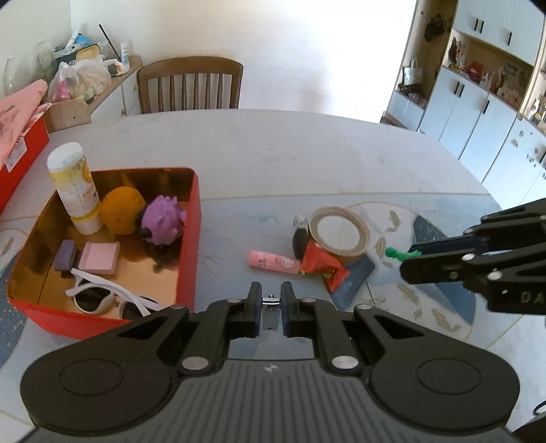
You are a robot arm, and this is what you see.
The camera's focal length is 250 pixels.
the surface at (x=120, y=333) z-depth: 6.9cm
estimated depth of the surface at (x=136, y=187): 27.7cm
the surface at (x=104, y=151) distance from viewpoint: 38.6cm
the surface at (x=387, y=243)-the surface at (x=213, y=135) closer to camera: The surface at (x=387, y=243)
further back: the surface at (x=290, y=115) or the surface at (x=149, y=188): The surface at (x=290, y=115)
line length the surface at (x=290, y=115) to the surface at (x=104, y=151): 40.4cm
Distance (the surface at (x=387, y=243), the surface at (x=149, y=188)): 30.8cm
spatial distance the surface at (x=120, y=333) to the surface at (x=213, y=135): 43.3cm
